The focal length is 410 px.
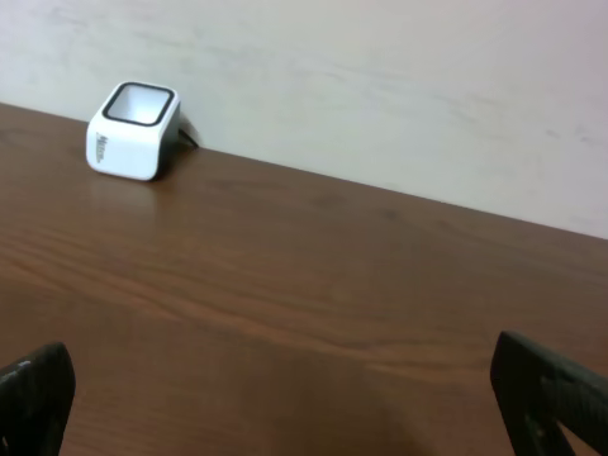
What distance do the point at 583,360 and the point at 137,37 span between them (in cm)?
63.8

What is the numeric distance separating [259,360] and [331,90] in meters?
0.395

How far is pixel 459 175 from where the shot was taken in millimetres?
611

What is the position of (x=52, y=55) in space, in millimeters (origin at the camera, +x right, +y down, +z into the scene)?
(-367, -253, 570)

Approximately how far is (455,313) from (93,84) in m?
0.574

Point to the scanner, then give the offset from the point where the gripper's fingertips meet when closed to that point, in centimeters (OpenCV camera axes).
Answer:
[133,131], offset (-19.2, -14.8, 37.2)

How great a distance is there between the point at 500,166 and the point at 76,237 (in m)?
0.551

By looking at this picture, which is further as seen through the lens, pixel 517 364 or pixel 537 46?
pixel 537 46

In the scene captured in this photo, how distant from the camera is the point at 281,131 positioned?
59.9 cm

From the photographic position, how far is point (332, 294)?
0.389 meters

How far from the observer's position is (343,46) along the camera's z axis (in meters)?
0.539

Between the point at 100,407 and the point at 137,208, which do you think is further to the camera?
the point at 137,208

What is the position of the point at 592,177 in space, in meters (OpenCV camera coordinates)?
(0.400, -0.070, 0.597)

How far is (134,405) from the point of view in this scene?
0.823ft

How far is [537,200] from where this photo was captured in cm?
61.9

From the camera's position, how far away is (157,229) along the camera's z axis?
0.415 m

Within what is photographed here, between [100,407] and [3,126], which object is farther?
[3,126]

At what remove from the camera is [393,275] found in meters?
0.439
